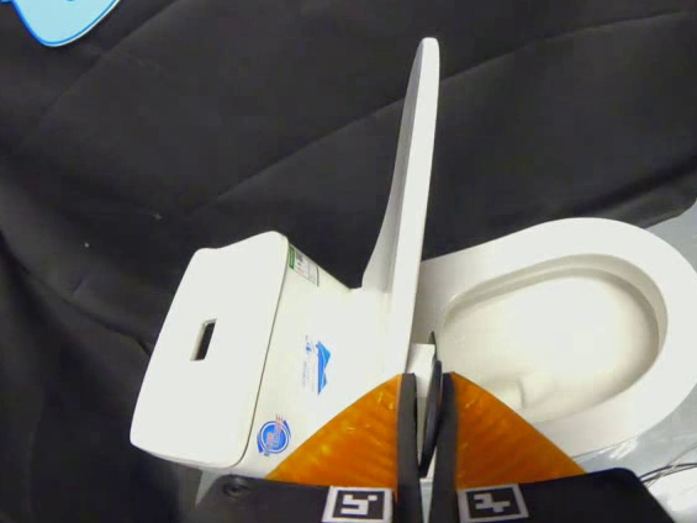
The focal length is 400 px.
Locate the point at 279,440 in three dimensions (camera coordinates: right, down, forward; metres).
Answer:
(-0.085, 0.226, 0.390)

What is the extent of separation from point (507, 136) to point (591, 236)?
321 millimetres

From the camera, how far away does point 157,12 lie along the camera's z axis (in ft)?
1.553

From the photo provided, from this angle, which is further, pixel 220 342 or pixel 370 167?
pixel 370 167

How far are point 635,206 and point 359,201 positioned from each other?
0.857 metres

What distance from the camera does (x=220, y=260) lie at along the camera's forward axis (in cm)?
58.7

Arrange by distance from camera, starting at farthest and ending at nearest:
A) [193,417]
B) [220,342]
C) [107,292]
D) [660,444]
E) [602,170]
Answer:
[107,292], [602,170], [660,444], [220,342], [193,417]

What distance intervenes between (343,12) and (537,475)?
0.660m

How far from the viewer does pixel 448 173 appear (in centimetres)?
75.8

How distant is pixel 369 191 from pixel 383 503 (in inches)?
28.93

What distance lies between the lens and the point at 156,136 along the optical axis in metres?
0.655

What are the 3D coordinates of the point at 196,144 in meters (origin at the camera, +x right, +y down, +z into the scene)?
(-0.293, -0.234, 0.676)

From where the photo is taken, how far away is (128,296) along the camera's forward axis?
1075 millimetres

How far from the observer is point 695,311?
1.069 ft

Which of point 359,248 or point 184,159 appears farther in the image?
point 359,248

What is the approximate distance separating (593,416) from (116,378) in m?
1.390

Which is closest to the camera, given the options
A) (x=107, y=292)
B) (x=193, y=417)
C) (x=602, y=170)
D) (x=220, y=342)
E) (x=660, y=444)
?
(x=193, y=417)

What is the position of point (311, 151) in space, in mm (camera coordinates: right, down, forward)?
(-73, -227, 699)

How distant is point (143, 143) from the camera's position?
2.179 feet

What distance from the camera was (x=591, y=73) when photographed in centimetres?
56.7

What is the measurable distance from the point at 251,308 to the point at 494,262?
0.354 meters

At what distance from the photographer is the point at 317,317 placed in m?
0.545

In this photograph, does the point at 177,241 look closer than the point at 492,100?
No
